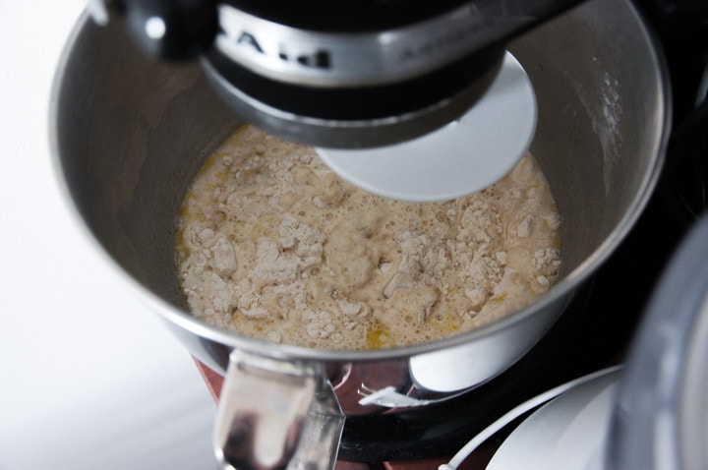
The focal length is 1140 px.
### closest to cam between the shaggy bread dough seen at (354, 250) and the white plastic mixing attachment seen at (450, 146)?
the white plastic mixing attachment

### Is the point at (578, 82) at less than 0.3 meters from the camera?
no

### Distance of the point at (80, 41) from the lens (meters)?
0.423 meters

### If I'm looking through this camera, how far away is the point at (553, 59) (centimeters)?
50.1 centimeters

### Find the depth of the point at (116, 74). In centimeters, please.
46.1 centimeters

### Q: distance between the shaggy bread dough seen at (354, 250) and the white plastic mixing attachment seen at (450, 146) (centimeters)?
12.2 centimeters

